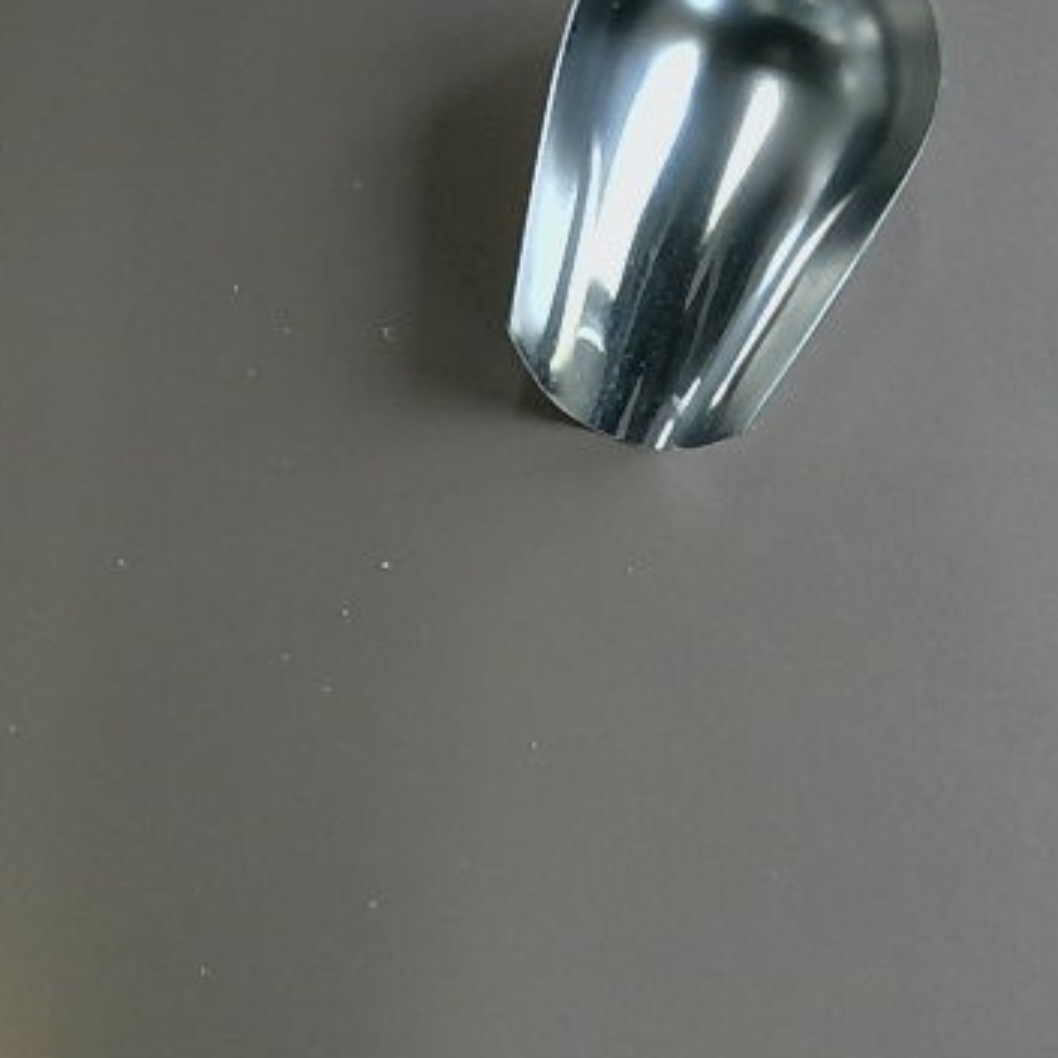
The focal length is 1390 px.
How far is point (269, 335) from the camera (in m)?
0.384
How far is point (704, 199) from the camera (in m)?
0.368
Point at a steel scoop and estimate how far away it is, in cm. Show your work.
Location: (749, 52)
Edges: (573, 9), (936, 81)
Apparent size = √((936 - 573)² + (81 - 9)²) = 370 px
True size ≈ 9.5 cm
Distance = focal length × true size / apparent size = 1390 × 9.5 / 370 = 35.7 cm
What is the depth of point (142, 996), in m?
0.356
